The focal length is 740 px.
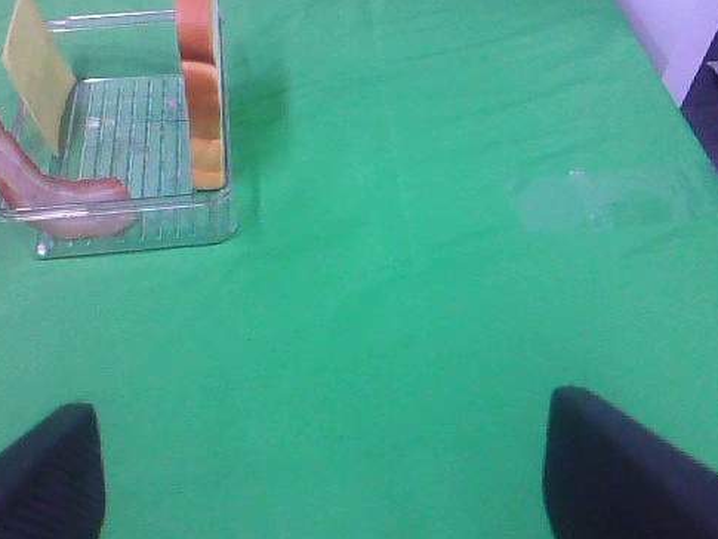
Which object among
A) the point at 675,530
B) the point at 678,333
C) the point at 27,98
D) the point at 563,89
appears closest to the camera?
the point at 675,530

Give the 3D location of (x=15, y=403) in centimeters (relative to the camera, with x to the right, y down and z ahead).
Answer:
(-18.1, 7.1, 38.3)

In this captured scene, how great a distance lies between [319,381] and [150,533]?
112 millimetres

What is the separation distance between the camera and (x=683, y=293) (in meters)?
0.445

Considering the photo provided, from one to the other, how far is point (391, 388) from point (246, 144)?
0.691ft

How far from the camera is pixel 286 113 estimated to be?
0.531 metres

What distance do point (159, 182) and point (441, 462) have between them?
10.12 inches

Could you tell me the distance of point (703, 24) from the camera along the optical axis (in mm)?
640

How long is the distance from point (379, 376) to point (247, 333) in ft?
0.256

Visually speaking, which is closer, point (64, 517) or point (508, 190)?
point (64, 517)

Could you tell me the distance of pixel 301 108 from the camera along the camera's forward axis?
0.535 meters

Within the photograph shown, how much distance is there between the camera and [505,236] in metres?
0.467

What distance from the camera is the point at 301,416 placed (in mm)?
385

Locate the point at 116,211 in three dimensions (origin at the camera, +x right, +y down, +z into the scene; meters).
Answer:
(-0.141, -0.034, 0.423)

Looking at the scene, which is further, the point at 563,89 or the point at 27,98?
the point at 563,89

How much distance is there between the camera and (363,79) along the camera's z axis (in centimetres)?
55.7

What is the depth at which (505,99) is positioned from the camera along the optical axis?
1.799 ft

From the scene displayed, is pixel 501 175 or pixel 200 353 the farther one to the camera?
pixel 501 175

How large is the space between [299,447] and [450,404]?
0.270ft

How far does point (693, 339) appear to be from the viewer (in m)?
0.425

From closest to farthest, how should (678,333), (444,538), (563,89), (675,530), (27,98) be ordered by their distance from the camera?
(675,530)
(444,538)
(678,333)
(27,98)
(563,89)

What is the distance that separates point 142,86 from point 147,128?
0.156ft

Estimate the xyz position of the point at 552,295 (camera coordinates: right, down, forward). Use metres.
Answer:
(0.112, 0.015, 0.440)
